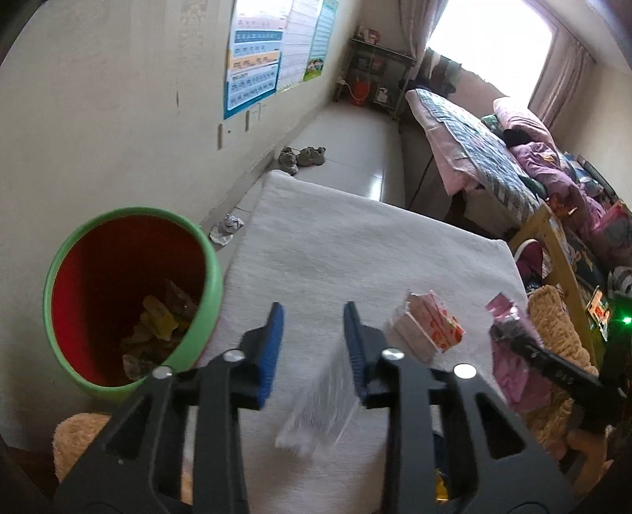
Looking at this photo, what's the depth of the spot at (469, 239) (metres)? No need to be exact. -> 0.41 metres
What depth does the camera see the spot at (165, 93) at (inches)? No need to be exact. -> 14 inches
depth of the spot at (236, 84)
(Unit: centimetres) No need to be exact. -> 59 centimetres
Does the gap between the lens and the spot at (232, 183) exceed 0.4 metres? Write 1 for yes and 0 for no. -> 1
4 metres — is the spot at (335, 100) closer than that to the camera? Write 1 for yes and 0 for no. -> 1
